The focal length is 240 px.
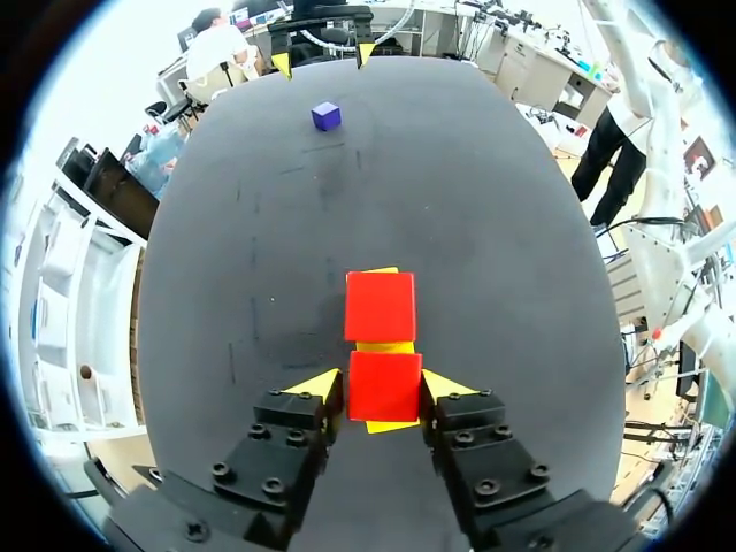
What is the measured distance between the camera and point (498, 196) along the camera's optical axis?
10.59 inches

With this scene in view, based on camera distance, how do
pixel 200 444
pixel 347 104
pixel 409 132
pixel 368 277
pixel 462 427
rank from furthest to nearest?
pixel 347 104 > pixel 409 132 > pixel 200 444 > pixel 368 277 > pixel 462 427

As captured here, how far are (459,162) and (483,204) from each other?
0.071 metres

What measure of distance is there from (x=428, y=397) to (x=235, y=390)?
0.212 m

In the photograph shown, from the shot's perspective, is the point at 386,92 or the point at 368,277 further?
the point at 386,92

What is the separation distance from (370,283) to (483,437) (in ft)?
0.256

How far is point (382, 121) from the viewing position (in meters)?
0.308

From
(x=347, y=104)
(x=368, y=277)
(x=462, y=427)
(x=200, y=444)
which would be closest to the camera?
(x=462, y=427)

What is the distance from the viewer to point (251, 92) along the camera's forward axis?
1.195 ft

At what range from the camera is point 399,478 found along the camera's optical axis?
0.175m

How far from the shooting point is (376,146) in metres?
0.289

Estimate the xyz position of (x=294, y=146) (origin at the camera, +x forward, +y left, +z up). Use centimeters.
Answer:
(29.2, 12.0, 19.2)

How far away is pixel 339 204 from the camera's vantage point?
26.0cm

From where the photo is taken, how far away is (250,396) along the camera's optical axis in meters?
0.197

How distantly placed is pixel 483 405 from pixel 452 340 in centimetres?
14.9

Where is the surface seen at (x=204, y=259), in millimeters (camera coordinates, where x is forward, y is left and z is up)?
(240, 215, 27)

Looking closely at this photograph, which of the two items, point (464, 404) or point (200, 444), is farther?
point (200, 444)

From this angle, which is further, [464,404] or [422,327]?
[422,327]

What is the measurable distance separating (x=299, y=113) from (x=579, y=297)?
0.500 meters

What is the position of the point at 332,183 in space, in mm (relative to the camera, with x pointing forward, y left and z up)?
(270, 55, 117)

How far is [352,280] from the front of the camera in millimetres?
109

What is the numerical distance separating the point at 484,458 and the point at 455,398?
1.12 inches

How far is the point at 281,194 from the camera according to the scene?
26.6cm
